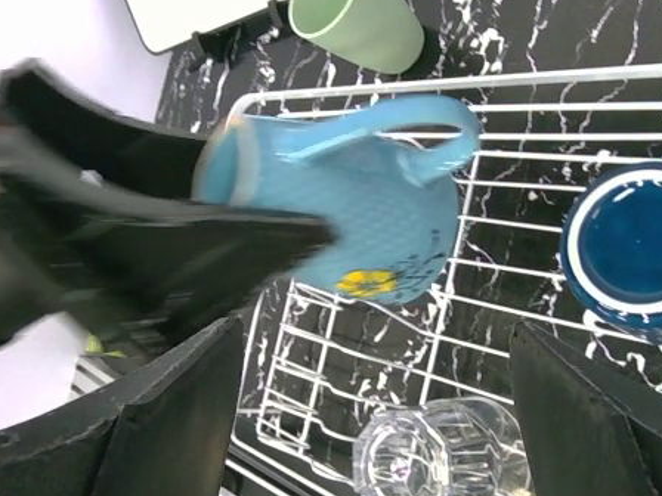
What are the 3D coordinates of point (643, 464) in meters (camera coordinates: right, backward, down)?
(0.040, -0.069, 0.027)

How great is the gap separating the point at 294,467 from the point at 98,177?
0.353 m

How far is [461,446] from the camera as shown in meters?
0.319

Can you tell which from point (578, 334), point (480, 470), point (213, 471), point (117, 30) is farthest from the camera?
point (117, 30)

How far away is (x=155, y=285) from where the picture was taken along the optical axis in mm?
218

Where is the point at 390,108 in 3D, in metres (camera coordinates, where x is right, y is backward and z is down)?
(0.023, -0.223, -0.054)

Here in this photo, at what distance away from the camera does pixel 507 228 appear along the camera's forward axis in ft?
1.401

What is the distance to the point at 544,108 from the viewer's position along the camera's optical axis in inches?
16.53

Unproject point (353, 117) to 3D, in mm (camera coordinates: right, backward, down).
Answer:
(9, -225, -51)

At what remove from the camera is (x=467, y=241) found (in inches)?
17.68

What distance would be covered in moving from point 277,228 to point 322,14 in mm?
338

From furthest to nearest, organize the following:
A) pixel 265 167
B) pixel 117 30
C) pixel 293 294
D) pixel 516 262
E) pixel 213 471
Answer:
pixel 117 30
pixel 293 294
pixel 516 262
pixel 265 167
pixel 213 471

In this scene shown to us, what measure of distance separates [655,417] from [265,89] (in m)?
0.641

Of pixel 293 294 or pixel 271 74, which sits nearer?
pixel 293 294

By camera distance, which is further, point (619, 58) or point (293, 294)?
point (293, 294)

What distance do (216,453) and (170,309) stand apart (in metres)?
0.104

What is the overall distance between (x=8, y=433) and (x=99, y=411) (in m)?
0.012

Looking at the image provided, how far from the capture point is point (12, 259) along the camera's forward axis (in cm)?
20.7

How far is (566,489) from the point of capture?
0.325 ft

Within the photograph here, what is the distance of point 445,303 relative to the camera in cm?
45.2

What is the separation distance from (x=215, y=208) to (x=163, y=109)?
0.667 m

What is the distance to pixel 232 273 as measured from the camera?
22.6cm

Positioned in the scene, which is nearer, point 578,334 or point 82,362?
point 578,334
